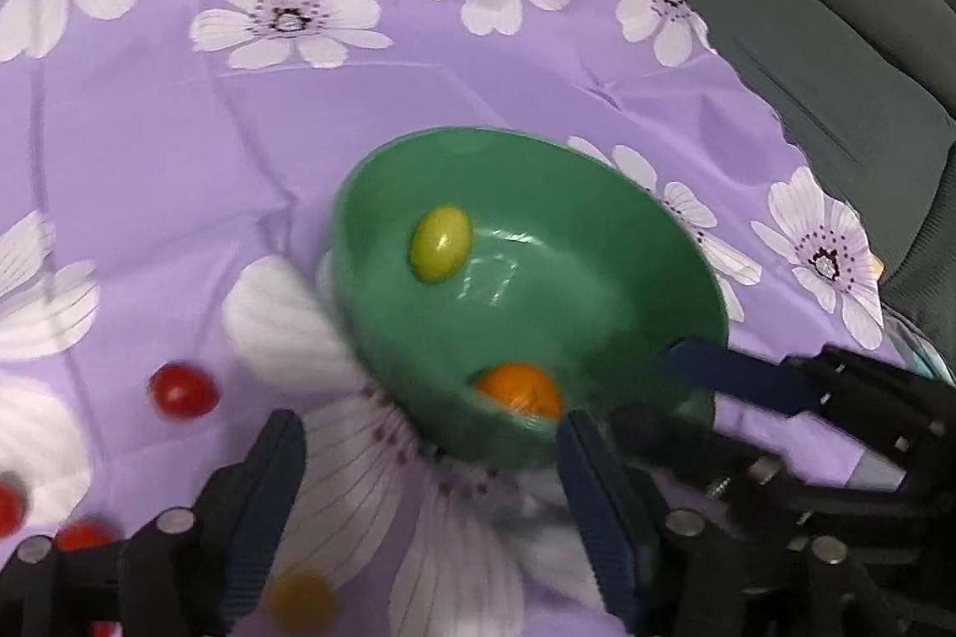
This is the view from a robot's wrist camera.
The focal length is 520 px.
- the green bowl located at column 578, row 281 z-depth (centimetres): 33.8
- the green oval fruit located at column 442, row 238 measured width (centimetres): 3.6
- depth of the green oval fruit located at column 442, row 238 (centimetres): 30.4
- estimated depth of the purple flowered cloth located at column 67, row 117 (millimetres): 337
